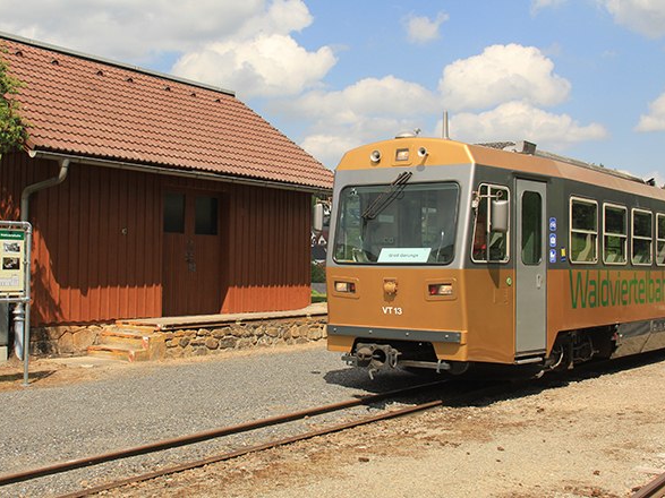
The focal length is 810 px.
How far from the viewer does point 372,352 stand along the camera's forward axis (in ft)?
31.6

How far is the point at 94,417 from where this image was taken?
848 centimetres

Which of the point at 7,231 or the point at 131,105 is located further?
the point at 131,105

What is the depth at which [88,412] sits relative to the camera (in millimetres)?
8702

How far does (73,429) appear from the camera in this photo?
7.87 meters

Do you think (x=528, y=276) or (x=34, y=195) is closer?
(x=528, y=276)

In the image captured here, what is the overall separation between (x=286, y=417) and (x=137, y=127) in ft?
27.5

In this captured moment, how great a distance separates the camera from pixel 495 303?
370 inches

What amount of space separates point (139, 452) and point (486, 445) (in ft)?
10.5

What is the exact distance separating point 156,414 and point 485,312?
3.84 metres

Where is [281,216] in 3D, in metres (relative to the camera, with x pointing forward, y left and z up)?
(17.50, 1.11, 0.70)

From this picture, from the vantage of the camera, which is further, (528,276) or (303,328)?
(303,328)

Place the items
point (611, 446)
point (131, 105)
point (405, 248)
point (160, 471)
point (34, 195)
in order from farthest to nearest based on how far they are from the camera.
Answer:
point (131, 105)
point (34, 195)
point (405, 248)
point (611, 446)
point (160, 471)

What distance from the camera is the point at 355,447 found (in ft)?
24.5

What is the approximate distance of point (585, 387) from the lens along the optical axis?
1126cm

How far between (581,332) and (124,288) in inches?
302

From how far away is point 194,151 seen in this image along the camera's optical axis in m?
15.6

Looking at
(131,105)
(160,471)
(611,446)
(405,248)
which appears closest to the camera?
(160,471)

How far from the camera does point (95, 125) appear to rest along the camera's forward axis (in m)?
14.2

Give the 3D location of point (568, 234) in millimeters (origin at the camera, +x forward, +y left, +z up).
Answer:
(10756, -3087, 186)

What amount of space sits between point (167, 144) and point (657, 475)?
1094cm

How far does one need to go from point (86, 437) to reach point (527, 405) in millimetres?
5151

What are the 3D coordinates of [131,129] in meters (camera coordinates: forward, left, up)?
(14.83, 3.72, 2.22)
